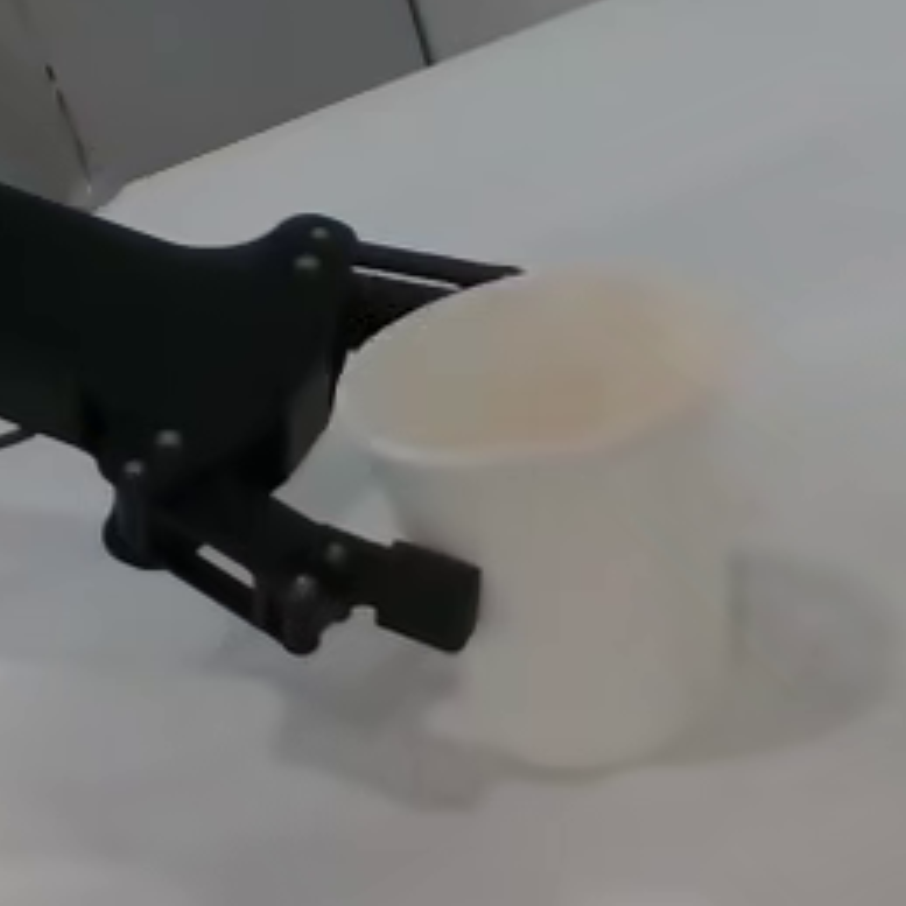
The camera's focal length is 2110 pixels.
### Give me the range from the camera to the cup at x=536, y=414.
Around 42.6 cm.

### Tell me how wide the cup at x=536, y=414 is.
My estimate is 6.4 cm.

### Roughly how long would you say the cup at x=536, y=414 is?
close to 9.7 cm

